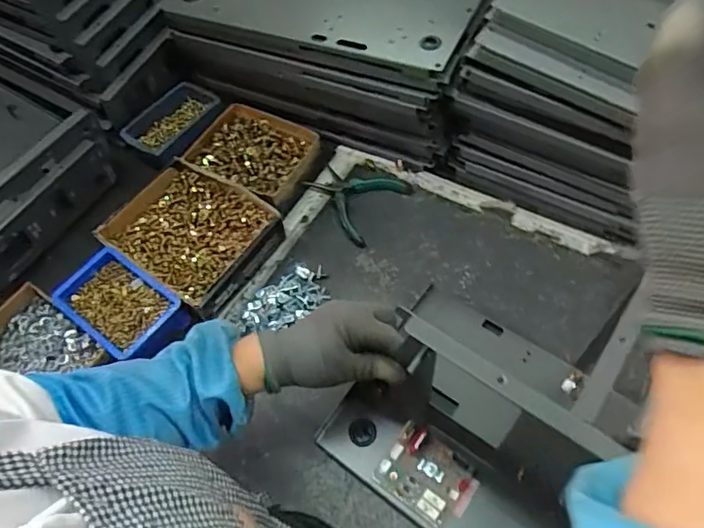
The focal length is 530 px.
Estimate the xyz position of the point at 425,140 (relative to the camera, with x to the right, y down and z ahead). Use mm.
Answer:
(102, -171, 728)

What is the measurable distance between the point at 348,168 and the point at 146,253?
12.68 inches

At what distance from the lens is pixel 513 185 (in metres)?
0.73

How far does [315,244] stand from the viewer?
73.5 cm

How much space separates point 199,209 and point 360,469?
0.42 m

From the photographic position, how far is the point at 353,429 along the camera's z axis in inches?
23.16

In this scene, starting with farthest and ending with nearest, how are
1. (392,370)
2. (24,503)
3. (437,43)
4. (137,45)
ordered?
(137,45), (437,43), (392,370), (24,503)

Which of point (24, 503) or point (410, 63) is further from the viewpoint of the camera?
point (410, 63)

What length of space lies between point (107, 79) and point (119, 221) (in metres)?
0.26

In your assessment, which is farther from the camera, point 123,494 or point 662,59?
point 123,494

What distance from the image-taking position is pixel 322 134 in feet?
2.72

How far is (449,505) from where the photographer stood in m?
0.53

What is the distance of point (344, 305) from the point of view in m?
0.50

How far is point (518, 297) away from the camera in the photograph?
2.175 feet

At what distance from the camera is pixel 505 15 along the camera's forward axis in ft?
1.90

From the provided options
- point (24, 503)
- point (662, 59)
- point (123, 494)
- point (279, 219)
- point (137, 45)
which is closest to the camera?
point (662, 59)

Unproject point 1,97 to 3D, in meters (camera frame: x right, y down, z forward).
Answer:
(-0.584, -0.277, 0.877)

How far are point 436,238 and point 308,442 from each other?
31.4cm

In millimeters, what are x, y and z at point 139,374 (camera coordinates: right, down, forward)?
(-183, 95, 453)

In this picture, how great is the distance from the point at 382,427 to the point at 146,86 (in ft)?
2.20

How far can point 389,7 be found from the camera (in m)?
0.69

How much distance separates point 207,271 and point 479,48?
17.35 inches
